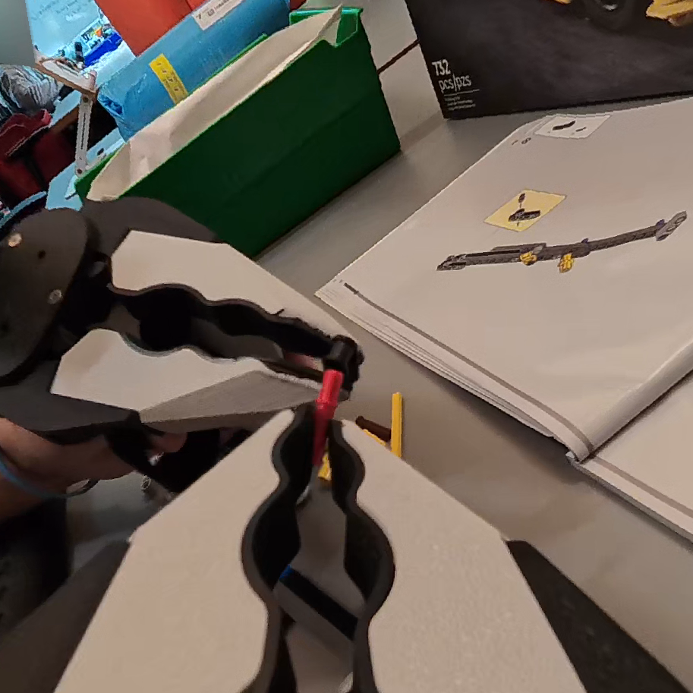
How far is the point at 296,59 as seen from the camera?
507 mm

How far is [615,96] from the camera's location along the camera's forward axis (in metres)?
0.43

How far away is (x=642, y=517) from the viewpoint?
19.9 centimetres

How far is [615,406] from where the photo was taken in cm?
22.4

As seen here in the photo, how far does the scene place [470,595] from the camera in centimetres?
8.0

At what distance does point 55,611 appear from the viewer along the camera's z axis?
0.07 m

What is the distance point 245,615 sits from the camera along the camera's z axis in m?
0.08

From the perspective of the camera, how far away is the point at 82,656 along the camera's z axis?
68 mm
